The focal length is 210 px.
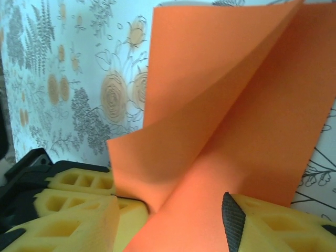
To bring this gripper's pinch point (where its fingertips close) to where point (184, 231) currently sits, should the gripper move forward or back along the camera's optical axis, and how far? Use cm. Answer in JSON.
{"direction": "forward", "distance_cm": 3.5}

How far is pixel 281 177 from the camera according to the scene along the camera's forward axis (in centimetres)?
8.4

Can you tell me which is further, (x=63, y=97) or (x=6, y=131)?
(x=63, y=97)

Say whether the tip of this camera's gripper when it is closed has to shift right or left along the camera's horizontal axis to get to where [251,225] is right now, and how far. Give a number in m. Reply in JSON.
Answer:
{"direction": "right", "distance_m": 0.025}

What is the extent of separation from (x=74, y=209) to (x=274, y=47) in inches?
3.88

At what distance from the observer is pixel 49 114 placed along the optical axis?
11.34 inches

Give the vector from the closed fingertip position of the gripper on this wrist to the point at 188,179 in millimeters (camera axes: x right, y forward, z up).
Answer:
(10, 26, 4)

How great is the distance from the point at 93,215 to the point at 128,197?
0.189 ft

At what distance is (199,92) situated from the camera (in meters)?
0.105

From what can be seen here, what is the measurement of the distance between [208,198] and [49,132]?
27.4 cm

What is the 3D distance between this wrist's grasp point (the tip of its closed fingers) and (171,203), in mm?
40

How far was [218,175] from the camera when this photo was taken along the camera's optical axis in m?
0.105

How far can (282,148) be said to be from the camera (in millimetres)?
82

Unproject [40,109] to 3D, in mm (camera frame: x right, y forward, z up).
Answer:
(-201, 316, 26)

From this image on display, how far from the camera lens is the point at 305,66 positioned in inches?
2.90

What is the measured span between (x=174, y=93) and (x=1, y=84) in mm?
658

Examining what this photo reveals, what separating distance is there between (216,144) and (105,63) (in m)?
0.116

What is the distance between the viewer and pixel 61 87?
0.797 feet

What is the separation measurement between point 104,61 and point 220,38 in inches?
4.28

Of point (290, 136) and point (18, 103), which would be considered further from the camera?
point (18, 103)

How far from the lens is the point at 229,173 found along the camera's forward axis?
100mm

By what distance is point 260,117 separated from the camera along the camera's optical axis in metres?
0.087

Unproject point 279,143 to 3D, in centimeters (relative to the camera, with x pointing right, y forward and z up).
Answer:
(4.5, 8.3, -0.7)

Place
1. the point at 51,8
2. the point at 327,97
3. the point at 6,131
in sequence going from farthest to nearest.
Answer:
1. the point at 51,8
2. the point at 6,131
3. the point at 327,97

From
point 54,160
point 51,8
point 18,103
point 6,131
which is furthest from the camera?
point 18,103

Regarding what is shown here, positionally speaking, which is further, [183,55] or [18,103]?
[18,103]

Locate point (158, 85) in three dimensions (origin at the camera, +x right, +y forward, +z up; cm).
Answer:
(-0.7, 12.6, 2.5)
